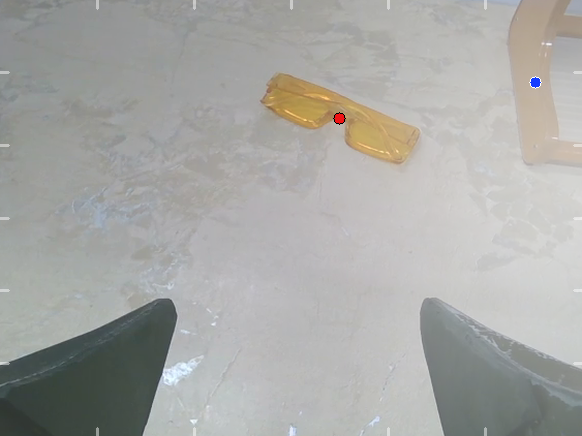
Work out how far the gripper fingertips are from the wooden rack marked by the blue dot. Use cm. About 32.9 centimeters
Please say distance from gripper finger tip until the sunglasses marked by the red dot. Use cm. About 26.8 centimeters
